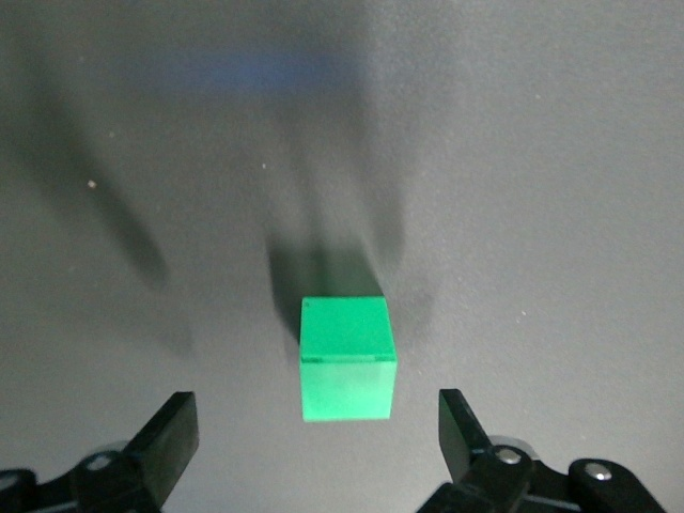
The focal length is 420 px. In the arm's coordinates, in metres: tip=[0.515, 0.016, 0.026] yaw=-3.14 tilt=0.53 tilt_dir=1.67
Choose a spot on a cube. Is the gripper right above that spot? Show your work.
Cube: at (346, 357)
Spot straight below the gripper: (319, 417)
Offset right in the picture: about 0.011 m
Offset up in the picture: about 0.036 m
Picture right, in the arm's axes = (cos(yaw), sin(yaw)) = (cos(-3.14), sin(-3.14)) = (-1.000, -0.002)
Picture up, in the arm's axes = (-sin(yaw), cos(yaw)) = (0.002, -1.000)
Move = offset right * picture right + offset up * picture up = 0.011 * (-1.000, -0.002) + 0.036 * (0.002, -1.000) = (-0.011, -0.036) m
Target = tip + move = (0.515, 0.016) + (-0.011, -0.036) = (0.504, -0.020) m
Length of the move = sqrt((-0.011)^2 + (-0.036)^2) = 0.038 m
Lined up (within 0.02 m)? 0.038 >= 0.02, so no
